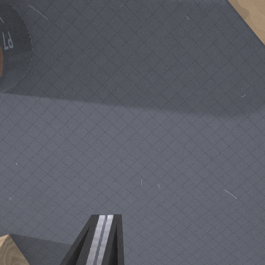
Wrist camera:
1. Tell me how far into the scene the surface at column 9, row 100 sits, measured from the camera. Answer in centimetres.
25 cm.
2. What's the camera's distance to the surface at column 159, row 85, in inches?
10 in.
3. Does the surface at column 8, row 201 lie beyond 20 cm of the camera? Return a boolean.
True
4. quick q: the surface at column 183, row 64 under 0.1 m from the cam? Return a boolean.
False
